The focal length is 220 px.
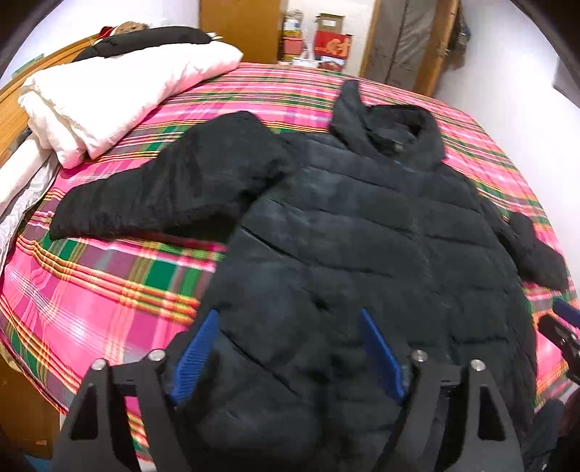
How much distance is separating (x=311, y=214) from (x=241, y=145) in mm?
109

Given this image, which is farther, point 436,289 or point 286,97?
point 286,97

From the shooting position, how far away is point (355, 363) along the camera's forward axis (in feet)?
0.482

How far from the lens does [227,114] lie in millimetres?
237

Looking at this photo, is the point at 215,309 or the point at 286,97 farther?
the point at 286,97

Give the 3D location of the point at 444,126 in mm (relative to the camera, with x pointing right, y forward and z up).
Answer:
(608, 598, 467)

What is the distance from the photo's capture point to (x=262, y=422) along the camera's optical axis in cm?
11.8

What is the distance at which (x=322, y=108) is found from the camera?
1.654 feet

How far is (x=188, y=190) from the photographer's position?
0.656 feet

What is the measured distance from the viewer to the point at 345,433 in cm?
11.9

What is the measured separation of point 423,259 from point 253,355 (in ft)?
0.671

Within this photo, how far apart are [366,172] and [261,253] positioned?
19.7 cm

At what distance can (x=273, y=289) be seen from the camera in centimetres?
17.4

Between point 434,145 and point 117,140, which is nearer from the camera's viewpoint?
point 434,145

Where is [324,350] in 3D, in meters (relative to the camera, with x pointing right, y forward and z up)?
(0.029, 0.152, -0.076)

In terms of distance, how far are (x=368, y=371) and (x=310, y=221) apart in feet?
0.490

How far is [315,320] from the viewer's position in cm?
16.4

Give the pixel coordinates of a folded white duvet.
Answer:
(120,98)
